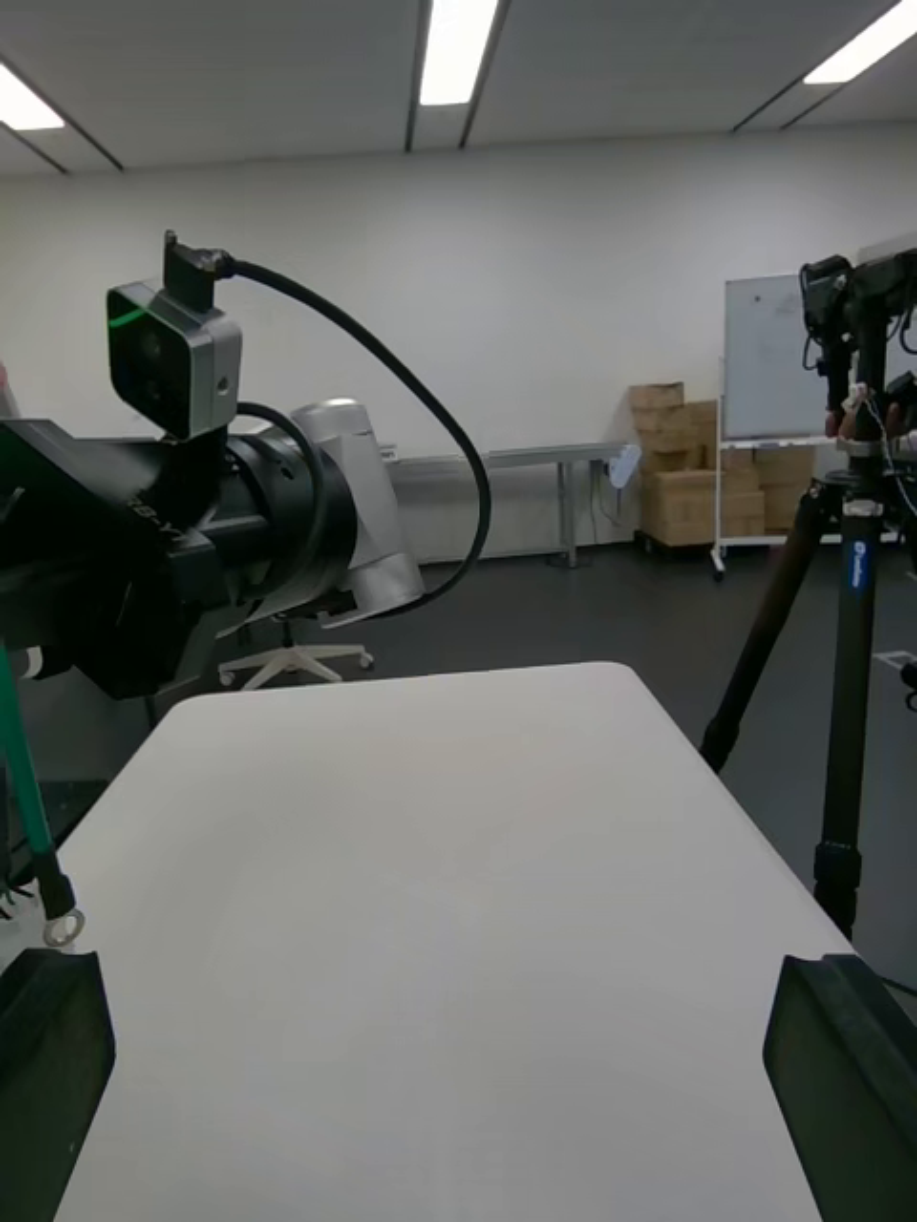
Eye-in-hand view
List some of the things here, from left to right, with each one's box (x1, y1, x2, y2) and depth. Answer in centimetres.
1. white chair base: [220, 645, 374, 691]; 343.5 cm
2. grey metal table: [388, 443, 625, 569]; 497.7 cm
3. fluorescent ceiling light: [420, 0, 499, 107]; 350.8 cm
4. brown cardboard box: [629, 382, 684, 411]; 490.8 cm
5. brown cardboard box: [632, 405, 695, 437]; 493.5 cm
6. brown cardboard box: [640, 447, 701, 474]; 498.6 cm
7. brown cardboard box: [642, 472, 714, 546]; 485.3 cm
8. black tripod: [701, 443, 915, 938]; 94.6 cm
9. brown cardboard box: [720, 449, 755, 472]; 481.5 cm
10. brown cardboard box: [720, 491, 766, 538]; 487.2 cm
11. whiteboard: [722, 275, 917, 441]; 448.7 cm
12. brown cardboard box: [755, 447, 814, 489]; 484.4 cm

